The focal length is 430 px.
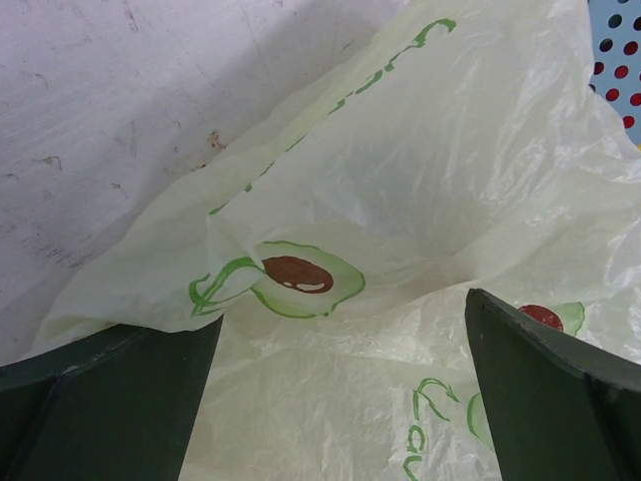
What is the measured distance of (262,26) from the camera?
128 mm

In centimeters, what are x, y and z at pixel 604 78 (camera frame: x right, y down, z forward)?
(19.6, -11.2, 28.4)

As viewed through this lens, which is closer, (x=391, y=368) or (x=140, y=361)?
(x=140, y=361)

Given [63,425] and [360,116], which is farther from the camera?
[360,116]

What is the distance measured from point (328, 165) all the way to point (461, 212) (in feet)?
0.144

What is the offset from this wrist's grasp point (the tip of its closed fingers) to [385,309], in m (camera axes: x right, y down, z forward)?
(0.017, 0.006, 0.007)

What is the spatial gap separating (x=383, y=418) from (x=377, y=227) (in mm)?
93

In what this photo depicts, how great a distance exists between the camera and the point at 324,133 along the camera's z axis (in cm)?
11.6

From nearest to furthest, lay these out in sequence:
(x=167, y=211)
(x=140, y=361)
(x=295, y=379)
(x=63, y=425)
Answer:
(x=63, y=425) → (x=140, y=361) → (x=167, y=211) → (x=295, y=379)

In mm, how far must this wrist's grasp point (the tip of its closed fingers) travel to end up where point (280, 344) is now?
37

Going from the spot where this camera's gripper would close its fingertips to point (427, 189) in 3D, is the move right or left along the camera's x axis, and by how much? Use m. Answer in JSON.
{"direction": "right", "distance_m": 0.024}

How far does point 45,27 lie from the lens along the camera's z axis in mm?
94

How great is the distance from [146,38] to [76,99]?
2.2cm

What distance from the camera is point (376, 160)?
0.387 ft

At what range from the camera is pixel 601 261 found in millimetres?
155

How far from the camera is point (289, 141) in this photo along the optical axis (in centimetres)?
12.0

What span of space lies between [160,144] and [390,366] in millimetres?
120

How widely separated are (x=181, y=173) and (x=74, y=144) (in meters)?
0.029

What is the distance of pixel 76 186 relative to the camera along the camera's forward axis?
11.1cm

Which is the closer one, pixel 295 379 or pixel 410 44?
pixel 410 44

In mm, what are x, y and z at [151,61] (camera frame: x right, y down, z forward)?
(-42, -44, 111)

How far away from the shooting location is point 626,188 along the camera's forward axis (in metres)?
0.147

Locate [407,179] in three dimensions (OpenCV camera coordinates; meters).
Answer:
(0.025, -0.017, 0.121)

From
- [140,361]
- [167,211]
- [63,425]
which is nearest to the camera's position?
[63,425]

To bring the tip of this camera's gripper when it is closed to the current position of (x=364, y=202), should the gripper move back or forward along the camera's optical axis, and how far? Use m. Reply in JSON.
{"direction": "back", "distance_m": 0.031}

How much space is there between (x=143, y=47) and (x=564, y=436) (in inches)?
4.89

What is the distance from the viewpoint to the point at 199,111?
4.91 inches
